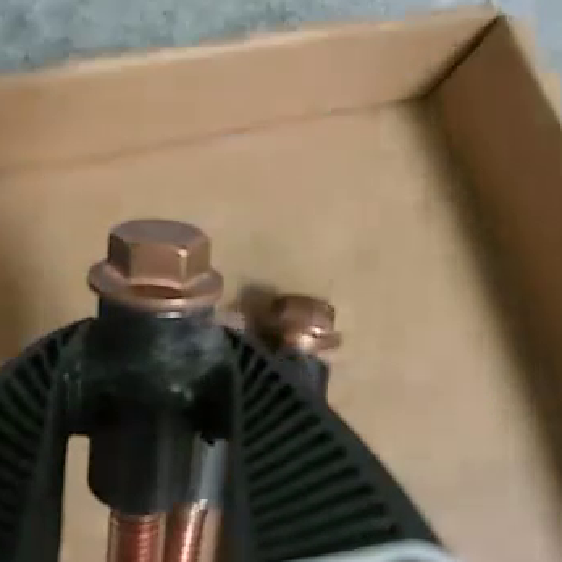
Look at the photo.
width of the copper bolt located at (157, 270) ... 2.0 cm
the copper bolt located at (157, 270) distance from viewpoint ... 11.4 cm
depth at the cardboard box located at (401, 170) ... 21.7 cm
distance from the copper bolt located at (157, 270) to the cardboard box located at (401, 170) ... 12.5 cm
